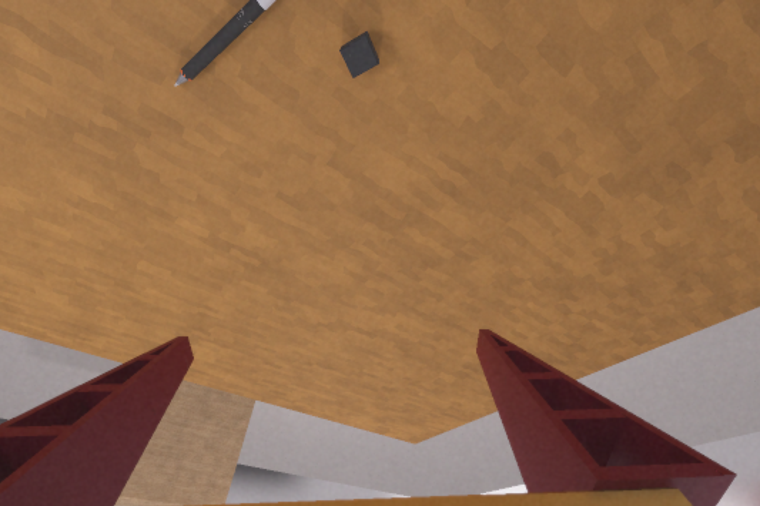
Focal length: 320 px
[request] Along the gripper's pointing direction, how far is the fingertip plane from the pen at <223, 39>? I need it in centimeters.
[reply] 20.1cm
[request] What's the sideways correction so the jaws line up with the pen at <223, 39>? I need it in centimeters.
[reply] Left by 9.4cm
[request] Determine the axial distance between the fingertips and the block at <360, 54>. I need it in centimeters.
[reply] 19.0cm
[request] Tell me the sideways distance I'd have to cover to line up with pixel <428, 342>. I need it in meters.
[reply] Right by 0.108m
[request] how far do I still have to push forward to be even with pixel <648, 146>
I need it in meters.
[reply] 0.220m
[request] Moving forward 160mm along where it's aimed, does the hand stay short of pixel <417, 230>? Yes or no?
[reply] Yes
